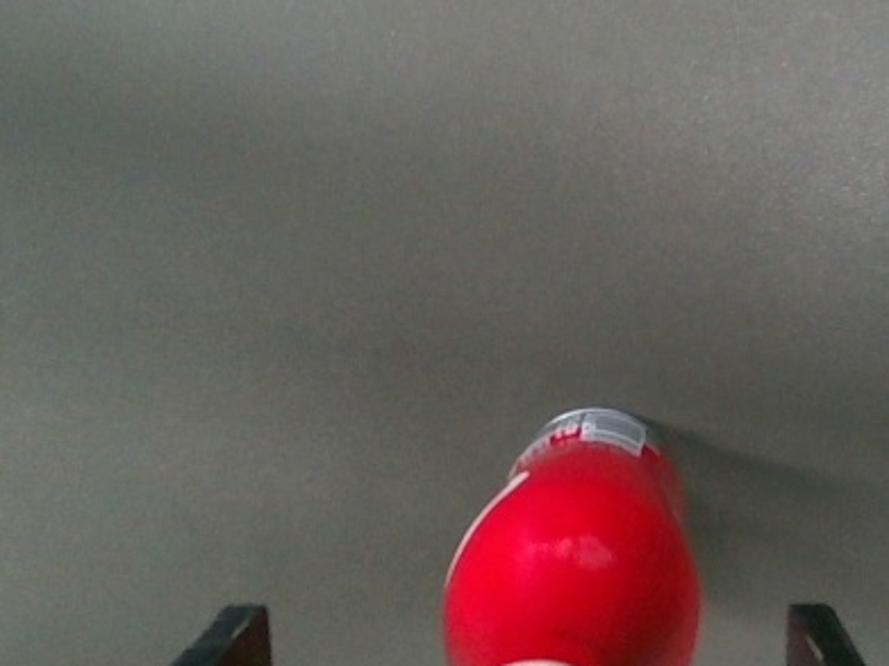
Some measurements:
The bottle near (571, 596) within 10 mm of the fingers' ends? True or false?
false
